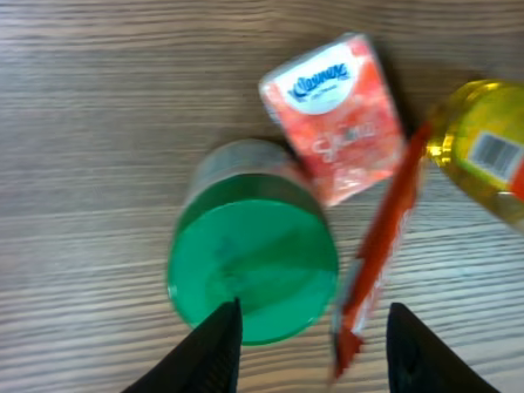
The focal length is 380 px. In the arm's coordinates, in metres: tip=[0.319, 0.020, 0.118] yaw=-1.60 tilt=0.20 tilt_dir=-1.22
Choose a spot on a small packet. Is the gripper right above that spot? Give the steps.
Small packet: at (324, 92)
Where the gripper would land: (289, 232)
Gap right in the picture: about 0.024 m
Gap up in the picture: about 0.043 m
Picture right, in the arm's axes = (cos(yaw), sin(yaw)) = (cos(-1.60), sin(-1.60)) = (-0.029, -1.000)
Picture up, in the arm's axes = (-sin(yaw), cos(yaw)) = (1.000, -0.029)
Move = gap right * picture right + gap up * picture up = 0.024 * (-0.029, -1.000) + 0.043 * (1.000, -0.029) = (0.042, -0.025) m
Goal = tip + move = (0.319, 0.020) + (0.042, -0.025) = (0.361, -0.005) m
Length of the move = sqrt(0.042^2 + (-0.025)^2) = 0.049 m
Lined up (within 0.02 m)? 0.049 >= 0.02, so no
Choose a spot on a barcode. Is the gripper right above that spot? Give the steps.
Barcode: at (496, 154)
Where the gripper would land: (289, 232)
Gap right in the picture: about 0.095 m
Gap up in the picture: about 0.019 m
Picture right, in the arm's axes = (cos(yaw), sin(yaw)) = (cos(-1.60), sin(-1.60)) = (-0.029, -1.000)
Picture up, in the arm's axes = (-sin(yaw), cos(yaw)) = (1.000, -0.029)
Move = gap right * picture right + gap up * picture up = 0.095 * (-0.029, -1.000) + 0.019 * (1.000, -0.029) = (0.016, -0.096) m
Goal = tip + move = (0.319, 0.020) + (0.016, -0.096) = (0.335, -0.076) m
Length of the move = sqrt(0.016^2 + (-0.096)^2) = 0.097 m
Lined up (within 0.02 m)? 0.097 >= 0.02, so no
